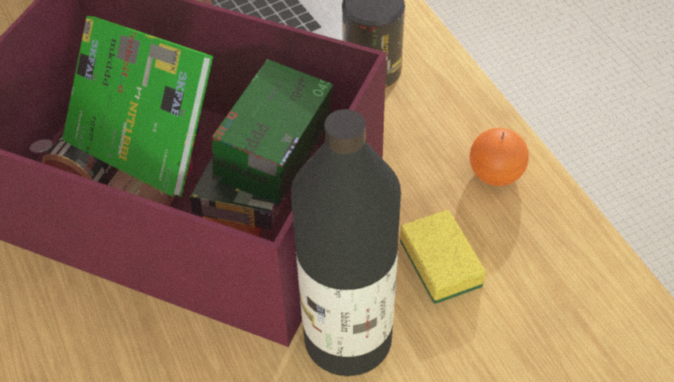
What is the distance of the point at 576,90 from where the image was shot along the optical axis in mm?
1952

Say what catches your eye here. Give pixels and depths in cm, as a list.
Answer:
- bottle (346, 248): 71.0 cm
- coin (40, 146): 99.6 cm

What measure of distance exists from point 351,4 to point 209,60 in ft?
0.90

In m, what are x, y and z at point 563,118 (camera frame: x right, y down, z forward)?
(0.474, -0.151, 1.901)

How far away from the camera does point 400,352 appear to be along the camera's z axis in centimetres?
89.4

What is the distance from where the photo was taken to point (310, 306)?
0.81 m

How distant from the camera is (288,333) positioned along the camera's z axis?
2.891 ft

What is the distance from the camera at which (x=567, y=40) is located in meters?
2.05

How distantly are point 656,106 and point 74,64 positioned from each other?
1.30 meters

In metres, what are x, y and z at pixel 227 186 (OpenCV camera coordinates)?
(-0.110, -0.004, 0.913)

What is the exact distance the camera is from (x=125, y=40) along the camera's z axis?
90.6 centimetres

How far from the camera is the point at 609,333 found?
0.90 meters

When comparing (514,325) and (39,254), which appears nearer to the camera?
(514,325)

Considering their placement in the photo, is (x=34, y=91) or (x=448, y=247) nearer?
(x=448, y=247)

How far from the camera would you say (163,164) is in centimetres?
86.1

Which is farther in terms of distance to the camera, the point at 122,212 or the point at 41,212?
the point at 41,212

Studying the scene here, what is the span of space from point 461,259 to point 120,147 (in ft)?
1.19

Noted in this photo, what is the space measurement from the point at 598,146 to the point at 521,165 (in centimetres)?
93.0
